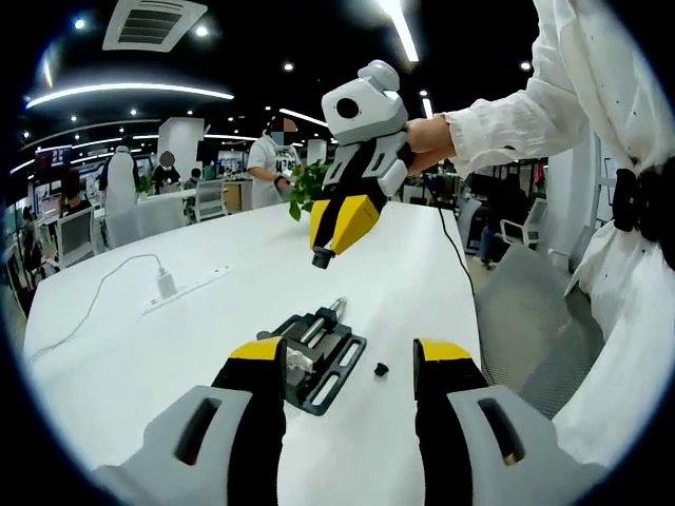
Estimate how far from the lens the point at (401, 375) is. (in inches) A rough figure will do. 10 in
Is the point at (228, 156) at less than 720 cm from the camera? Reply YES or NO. YES
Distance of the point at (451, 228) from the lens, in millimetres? 1115 mm
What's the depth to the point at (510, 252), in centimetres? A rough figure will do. 38 cm
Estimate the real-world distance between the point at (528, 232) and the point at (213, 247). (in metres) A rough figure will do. 2.49 m
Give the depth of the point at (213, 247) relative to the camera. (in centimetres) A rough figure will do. 68 cm
